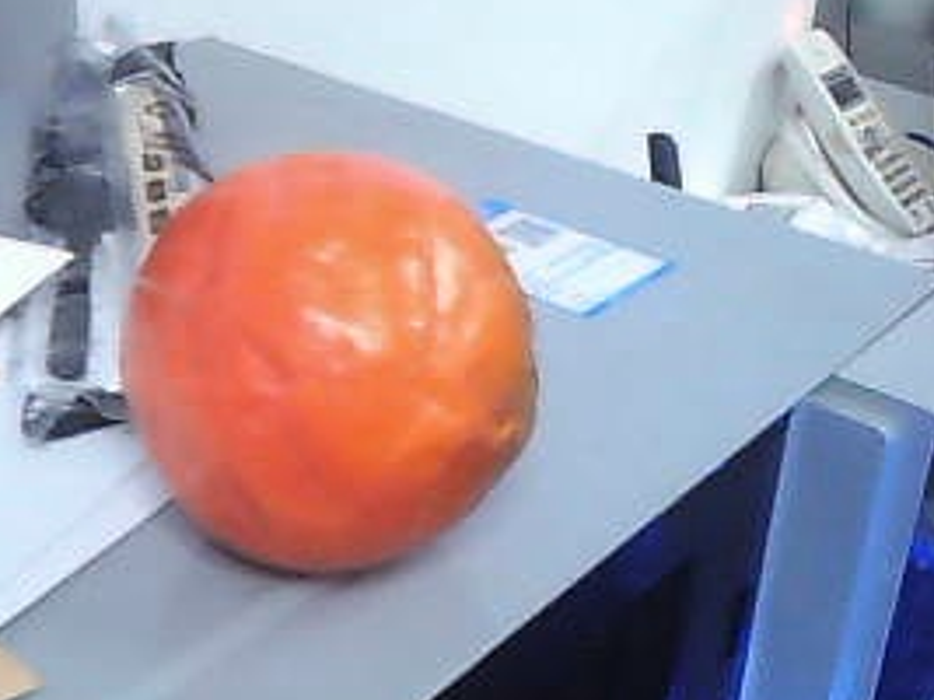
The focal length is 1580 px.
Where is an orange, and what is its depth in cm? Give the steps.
Position in the image: (334, 386)
Edges: (235, 171), (421, 544)
Apparent span = sqrt((421 - 235)^2 + (544 - 171)^2) = 417 px
Real span: about 7.4 cm
Depth = focal length * real span / apparent span = 1580 * 7.4 / 417 = 28.0 cm
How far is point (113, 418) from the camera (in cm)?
34.6
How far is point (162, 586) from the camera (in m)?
0.304
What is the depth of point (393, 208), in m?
0.278
